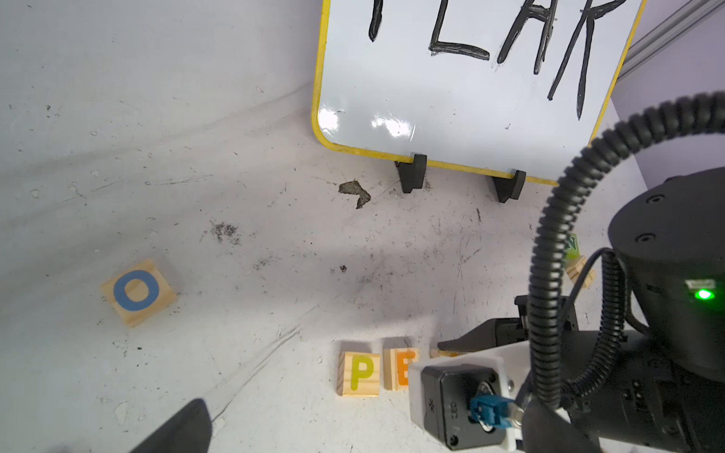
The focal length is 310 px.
The nearer to the camera, of point (108,88) and point (521,41), is point (108,88).
The nearer to the camera, of point (710,388) and point (133,58), is point (710,388).
The nearer to the camera, of point (434,282) and point (176,108), is point (176,108).
The range from the camera to point (276,103) is 30 cm.
The segment joining point (521,41) and point (276,103) has a length of 25 cm.
